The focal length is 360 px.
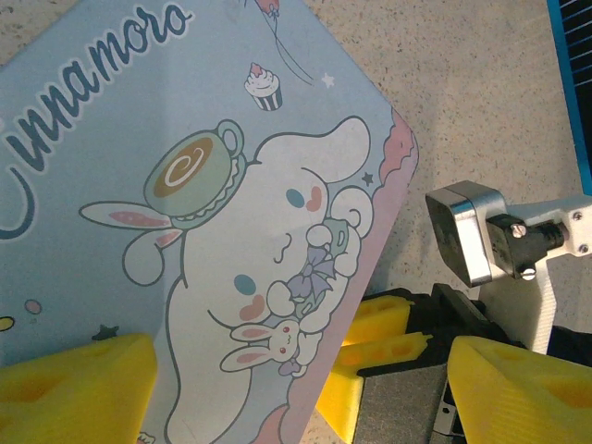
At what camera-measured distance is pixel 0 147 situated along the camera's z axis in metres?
0.081

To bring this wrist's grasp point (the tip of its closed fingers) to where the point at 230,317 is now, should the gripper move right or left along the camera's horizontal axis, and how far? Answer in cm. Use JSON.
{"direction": "left", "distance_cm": 2.1}

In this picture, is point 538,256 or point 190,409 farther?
point 538,256

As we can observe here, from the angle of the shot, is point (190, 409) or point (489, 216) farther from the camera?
point (489, 216)

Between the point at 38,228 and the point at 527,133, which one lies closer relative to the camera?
the point at 38,228

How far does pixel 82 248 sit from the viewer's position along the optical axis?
0.290 feet

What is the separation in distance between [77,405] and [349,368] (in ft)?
0.381

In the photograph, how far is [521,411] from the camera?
64 millimetres

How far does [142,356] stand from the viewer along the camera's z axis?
8.6cm

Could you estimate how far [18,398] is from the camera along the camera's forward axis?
6.6 centimetres

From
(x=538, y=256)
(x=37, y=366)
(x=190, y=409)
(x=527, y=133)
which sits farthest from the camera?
(x=527, y=133)

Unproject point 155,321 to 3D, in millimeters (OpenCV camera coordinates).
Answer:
(-38, 27, 96)

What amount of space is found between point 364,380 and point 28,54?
15.3cm

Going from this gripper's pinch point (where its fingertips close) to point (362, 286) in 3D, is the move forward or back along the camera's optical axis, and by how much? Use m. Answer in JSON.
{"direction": "forward", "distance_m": 0.035}

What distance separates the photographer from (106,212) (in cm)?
9.2

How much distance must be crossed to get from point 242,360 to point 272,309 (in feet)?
0.058

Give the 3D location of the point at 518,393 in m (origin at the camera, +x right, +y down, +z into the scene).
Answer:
(0.041, 0.031, 0.065)

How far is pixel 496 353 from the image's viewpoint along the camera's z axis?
0.255 ft

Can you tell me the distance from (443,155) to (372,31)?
0.115m

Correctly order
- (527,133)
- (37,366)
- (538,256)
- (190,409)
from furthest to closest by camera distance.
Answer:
(527,133)
(538,256)
(190,409)
(37,366)

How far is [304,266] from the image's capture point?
121 mm

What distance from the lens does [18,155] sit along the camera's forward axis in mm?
83

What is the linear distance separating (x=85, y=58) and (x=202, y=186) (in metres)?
0.044

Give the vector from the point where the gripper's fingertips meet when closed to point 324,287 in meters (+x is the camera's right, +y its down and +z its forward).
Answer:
(0.008, -0.012, 0.030)

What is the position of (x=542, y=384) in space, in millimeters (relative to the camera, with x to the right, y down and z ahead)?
(46, 31, 67)

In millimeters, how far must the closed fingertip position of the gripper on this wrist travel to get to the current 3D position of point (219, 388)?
27

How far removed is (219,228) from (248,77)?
50 millimetres
